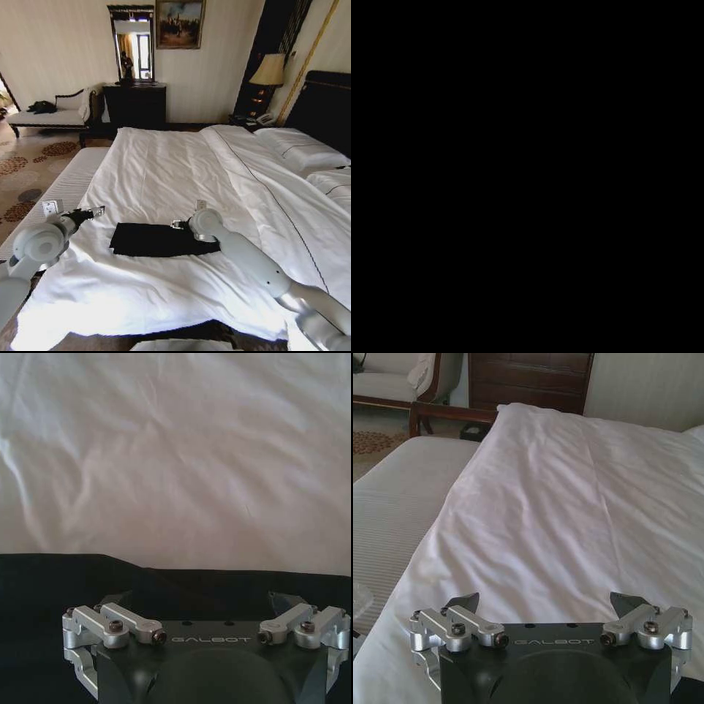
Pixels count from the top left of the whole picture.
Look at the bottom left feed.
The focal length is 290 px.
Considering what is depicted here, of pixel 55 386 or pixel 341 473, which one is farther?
pixel 55 386

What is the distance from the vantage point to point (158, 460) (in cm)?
30.2

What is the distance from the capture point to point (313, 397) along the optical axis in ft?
1.018

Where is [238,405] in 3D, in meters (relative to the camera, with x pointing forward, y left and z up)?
(0.321, -0.071, 0.139)

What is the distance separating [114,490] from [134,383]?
6.05 inches

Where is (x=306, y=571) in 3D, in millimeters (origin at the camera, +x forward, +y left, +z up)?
(235, -110, -37)

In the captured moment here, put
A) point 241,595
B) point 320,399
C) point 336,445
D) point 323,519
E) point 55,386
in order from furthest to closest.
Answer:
1. point 55,386
2. point 320,399
3. point 336,445
4. point 323,519
5. point 241,595

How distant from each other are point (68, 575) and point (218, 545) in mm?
131

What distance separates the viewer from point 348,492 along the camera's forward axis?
0.255 metres

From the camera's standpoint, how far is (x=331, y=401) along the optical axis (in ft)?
0.999

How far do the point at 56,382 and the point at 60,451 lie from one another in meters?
0.108

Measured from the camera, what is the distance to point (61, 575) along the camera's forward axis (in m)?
0.247

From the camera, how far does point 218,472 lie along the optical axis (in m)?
0.285

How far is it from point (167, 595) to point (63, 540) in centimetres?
12.4

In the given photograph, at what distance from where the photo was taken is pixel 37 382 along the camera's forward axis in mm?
370

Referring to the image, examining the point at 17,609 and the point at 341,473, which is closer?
the point at 17,609

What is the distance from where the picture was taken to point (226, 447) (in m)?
0.297
